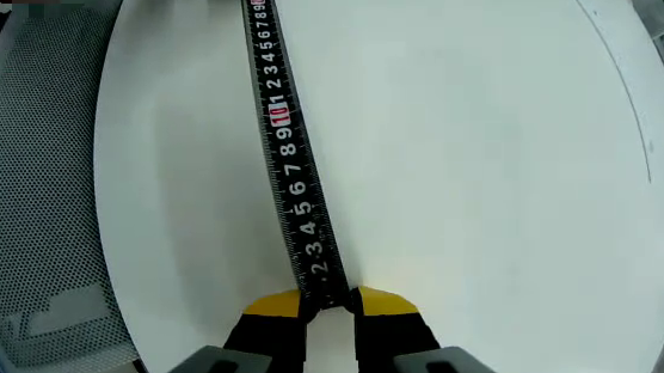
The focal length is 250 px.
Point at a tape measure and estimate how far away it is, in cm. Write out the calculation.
Position in the image: (296, 188)
Endpoints: (265, 150), (309, 139)
Size in the image = √((309 - 265)² + (150 - 139)²) = 45 px
Real size ≈ 2.3 cm
Depth = focal length × real size / size in the image = 250 × 2.3 / 45 = 12.8 cm
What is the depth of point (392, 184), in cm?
13.1
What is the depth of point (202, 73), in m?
0.15
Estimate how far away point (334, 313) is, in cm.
12.2
